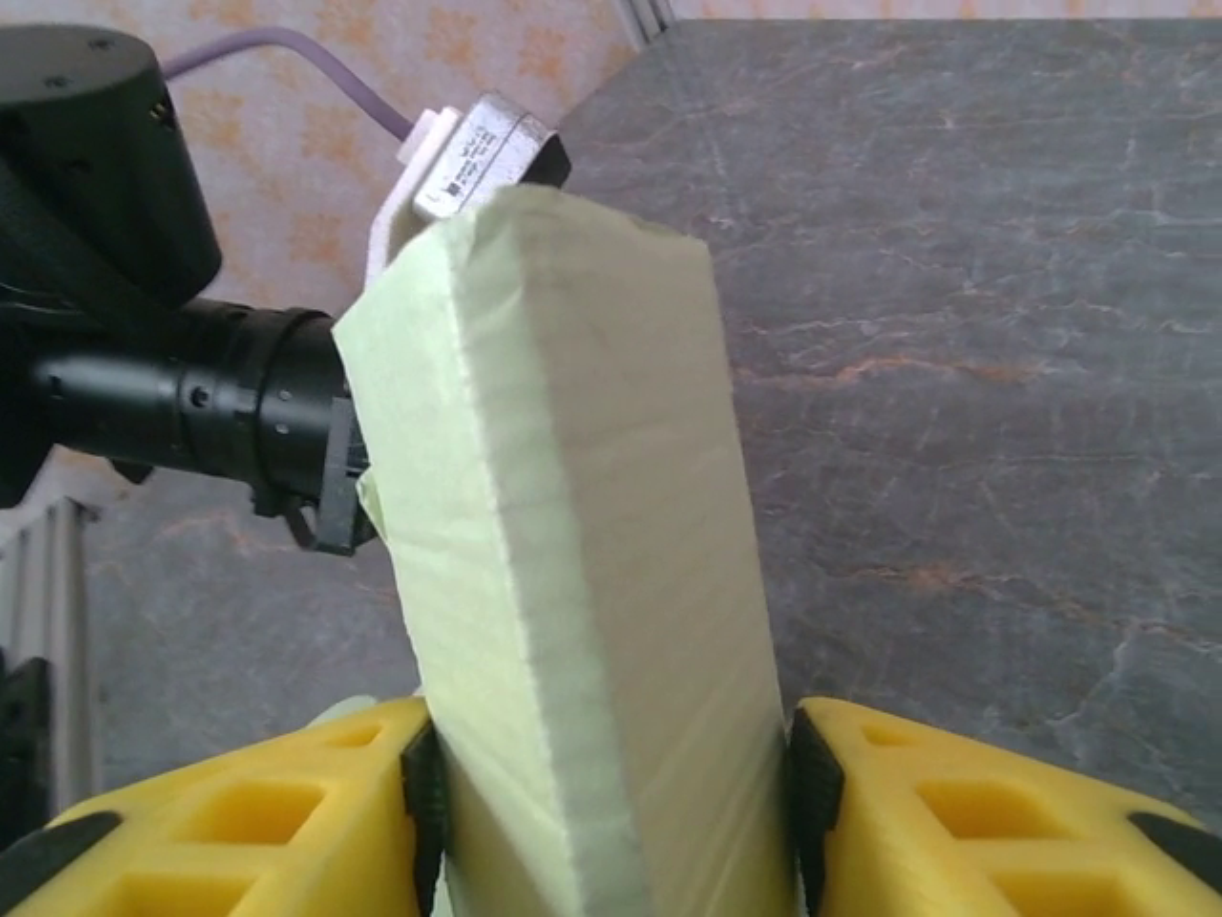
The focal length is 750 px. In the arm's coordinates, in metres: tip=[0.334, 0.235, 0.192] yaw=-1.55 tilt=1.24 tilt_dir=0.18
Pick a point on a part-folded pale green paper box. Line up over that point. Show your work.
Part-folded pale green paper box: pixel (537, 348)
Going straight down, the gripper lands at: (621, 733)
Gap right in the picture ≈ 0.016 m, after correcting for the viewing angle (in raw pixels, the point is left of the landing spot)
Gap up in the picture ≈ 0.010 m
Picture right, in the arm's axes = (cos(yaw), sin(yaw)) = (cos(-1.55), sin(-1.55)) = (0.021, -1.000)
Picture up, in the arm's axes = (-sin(yaw), cos(yaw)) = (1.000, 0.021)
Move = gap right × picture right + gap up × picture up = 0.016 × (0.021, -1.000) + 0.010 × (1.000, 0.021) = (0.010, -0.016) m
New position = tip + move = (0.334, 0.235) + (0.010, -0.016) = (0.344, 0.219) m
Length of the move = √(0.010² + (-0.016)²) = 0.019 m
Already lined up (within 0.02 m)? 0.019 < 0.02, so yes
